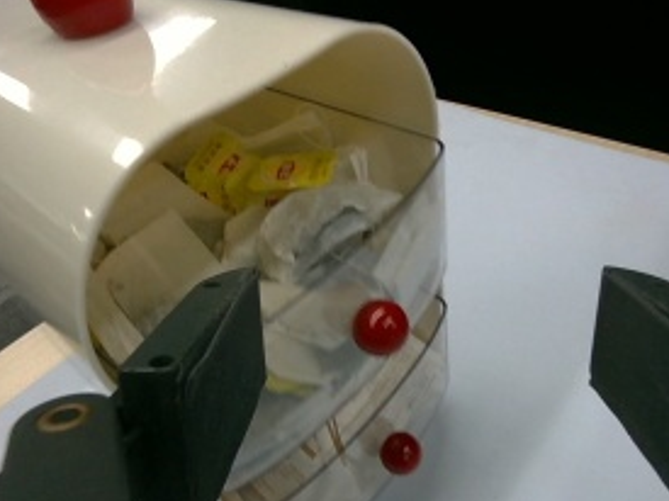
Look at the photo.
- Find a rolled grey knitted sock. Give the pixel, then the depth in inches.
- This photo doesn't show any rolled grey knitted sock.
